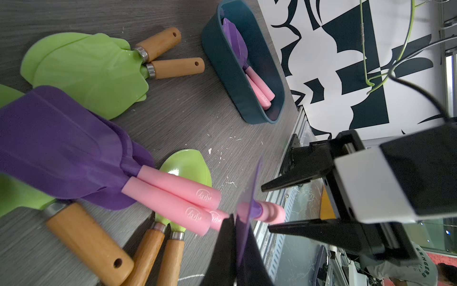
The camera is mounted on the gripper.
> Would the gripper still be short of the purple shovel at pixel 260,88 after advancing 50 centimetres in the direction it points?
No.
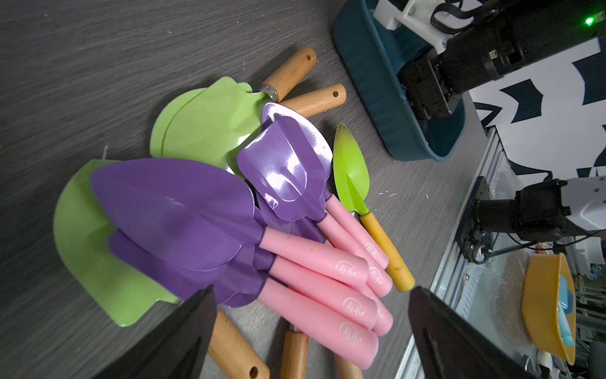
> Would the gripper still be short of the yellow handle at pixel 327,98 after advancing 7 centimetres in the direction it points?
Yes.
